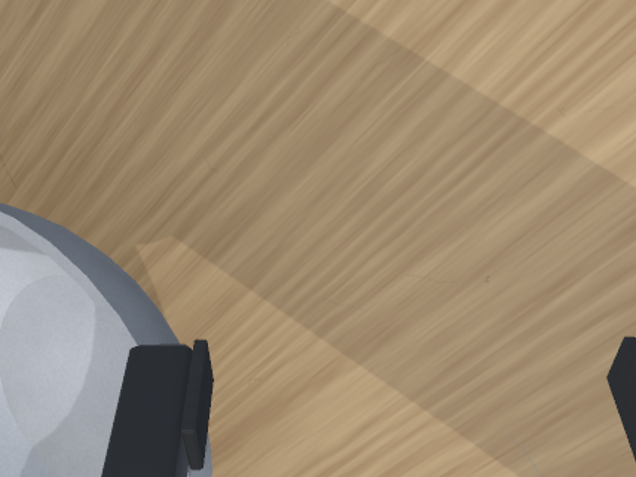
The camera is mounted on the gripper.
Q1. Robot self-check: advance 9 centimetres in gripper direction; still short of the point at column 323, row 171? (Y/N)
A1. N.

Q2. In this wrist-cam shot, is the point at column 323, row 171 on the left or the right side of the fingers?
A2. Left.

